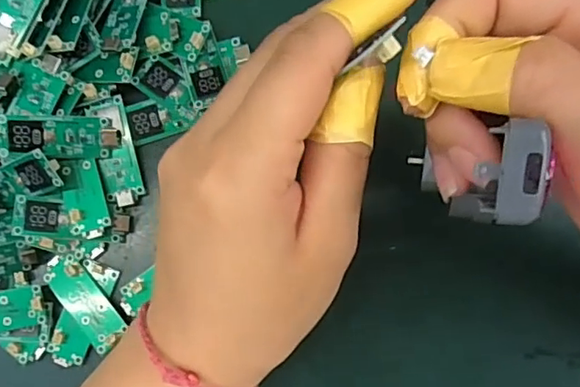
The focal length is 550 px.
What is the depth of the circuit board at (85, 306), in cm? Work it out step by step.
Endpoints: (52, 260), (115, 343)
Physical span ≈ 5.0 cm
Span in the image = √((115 - 52)² + (343 - 260)²) = 104 px
Depth = focal length × physical span / span in the image = 550 × 5.0 / 104 = 26.4 cm
